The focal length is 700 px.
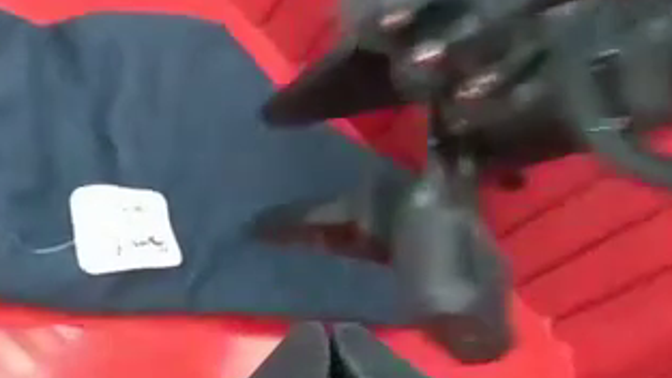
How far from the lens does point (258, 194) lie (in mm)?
346

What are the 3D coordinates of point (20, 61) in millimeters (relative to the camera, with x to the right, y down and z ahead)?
(-131, -53, 280)

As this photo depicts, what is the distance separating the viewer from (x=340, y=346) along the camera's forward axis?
94mm

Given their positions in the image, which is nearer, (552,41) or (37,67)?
(552,41)

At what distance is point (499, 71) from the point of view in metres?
0.216

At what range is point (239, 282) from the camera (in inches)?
12.38

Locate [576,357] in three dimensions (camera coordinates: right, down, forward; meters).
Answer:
(0.139, 0.099, 0.416)

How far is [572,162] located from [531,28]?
0.170 meters

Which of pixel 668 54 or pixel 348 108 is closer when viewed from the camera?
pixel 668 54

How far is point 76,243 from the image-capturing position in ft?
0.860

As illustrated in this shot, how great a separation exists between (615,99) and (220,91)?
0.207 meters

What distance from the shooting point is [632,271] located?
0.377 meters

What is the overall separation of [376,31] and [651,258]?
0.226m

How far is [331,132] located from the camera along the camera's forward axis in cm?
39.0

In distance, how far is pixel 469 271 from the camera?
0.203m

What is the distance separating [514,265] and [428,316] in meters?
0.227

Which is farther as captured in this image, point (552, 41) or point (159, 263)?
point (159, 263)

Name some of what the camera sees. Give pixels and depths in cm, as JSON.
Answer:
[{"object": "dark blue-black garment", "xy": [65, 166], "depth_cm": 27.9}]
